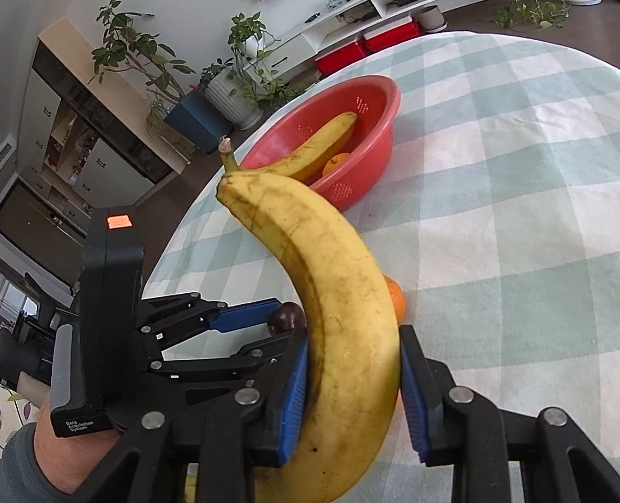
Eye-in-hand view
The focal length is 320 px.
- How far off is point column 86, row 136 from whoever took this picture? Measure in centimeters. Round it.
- Looks like 303 cm.
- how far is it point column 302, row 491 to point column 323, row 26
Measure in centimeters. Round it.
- Estimated: 239 cm.
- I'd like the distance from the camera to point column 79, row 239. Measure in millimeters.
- That's 4349 mm.
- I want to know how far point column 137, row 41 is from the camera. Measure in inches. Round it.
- About 77 in from the camera.
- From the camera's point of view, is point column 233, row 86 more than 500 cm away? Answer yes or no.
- No.
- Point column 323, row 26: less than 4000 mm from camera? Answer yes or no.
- Yes.
